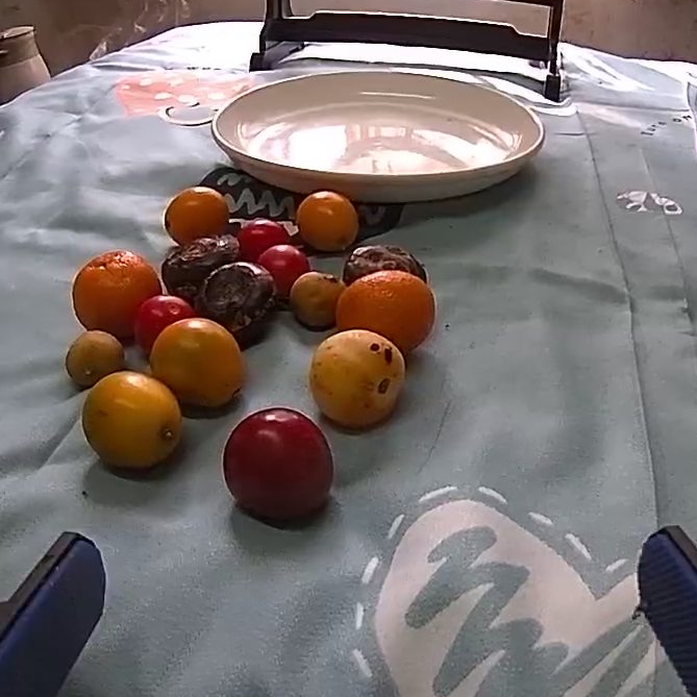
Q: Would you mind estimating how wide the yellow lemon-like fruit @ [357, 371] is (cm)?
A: about 3.7 cm
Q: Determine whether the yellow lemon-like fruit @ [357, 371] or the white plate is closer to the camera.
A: the yellow lemon-like fruit
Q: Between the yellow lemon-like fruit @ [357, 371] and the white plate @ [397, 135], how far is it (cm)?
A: about 31.7 cm
